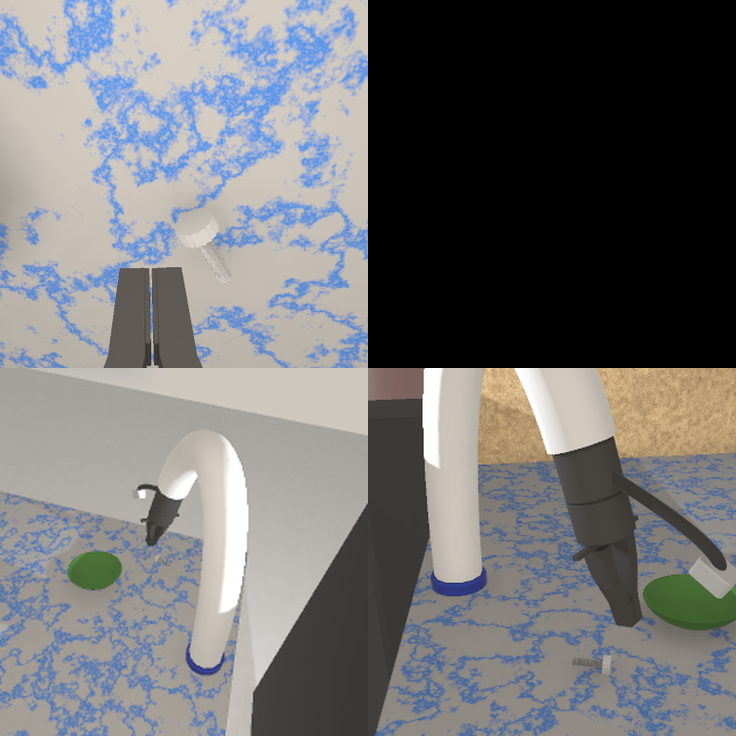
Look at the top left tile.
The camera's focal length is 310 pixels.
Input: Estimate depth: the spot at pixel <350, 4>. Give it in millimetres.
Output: 137 millimetres
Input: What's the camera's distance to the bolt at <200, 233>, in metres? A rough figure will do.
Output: 0.17 metres
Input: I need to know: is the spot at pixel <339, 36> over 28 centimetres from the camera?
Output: no
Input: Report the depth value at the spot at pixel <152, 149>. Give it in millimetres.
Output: 170 millimetres
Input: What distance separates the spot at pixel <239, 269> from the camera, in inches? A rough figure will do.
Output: 8 inches
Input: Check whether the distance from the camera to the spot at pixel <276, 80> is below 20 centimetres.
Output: yes
